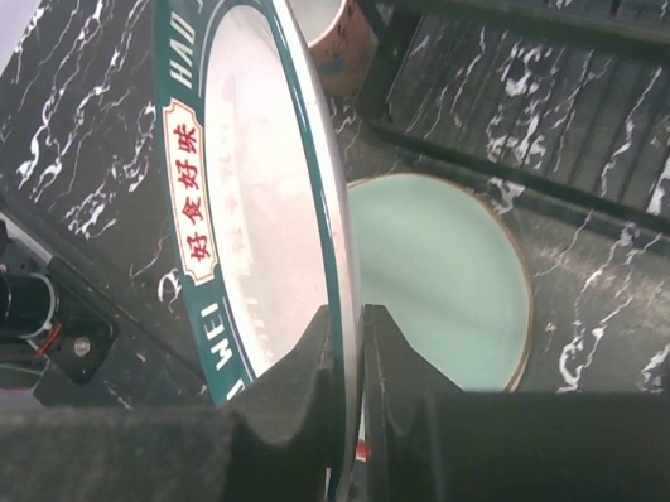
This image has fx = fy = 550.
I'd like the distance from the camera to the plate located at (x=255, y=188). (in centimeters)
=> Approximately 22.5cm.
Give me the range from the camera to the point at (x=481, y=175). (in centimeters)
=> Approximately 42.8cm.
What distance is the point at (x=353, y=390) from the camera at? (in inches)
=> Approximately 4.3in.
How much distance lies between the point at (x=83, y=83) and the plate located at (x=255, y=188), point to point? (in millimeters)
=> Approximately 495mm.
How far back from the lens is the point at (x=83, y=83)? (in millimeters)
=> Approximately 621mm.
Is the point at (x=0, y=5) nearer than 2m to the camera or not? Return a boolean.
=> True
